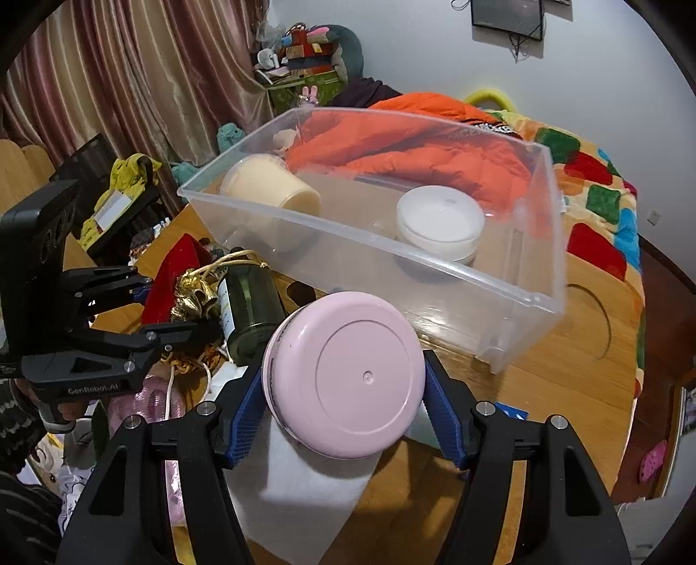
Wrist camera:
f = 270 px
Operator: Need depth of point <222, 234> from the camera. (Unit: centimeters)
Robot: 20.2cm
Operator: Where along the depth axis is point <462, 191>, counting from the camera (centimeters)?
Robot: 22.0cm
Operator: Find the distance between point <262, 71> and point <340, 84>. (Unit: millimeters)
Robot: 577mm
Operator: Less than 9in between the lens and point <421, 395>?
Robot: yes
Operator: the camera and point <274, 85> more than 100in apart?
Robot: no
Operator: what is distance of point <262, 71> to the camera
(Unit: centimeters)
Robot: 137.4cm
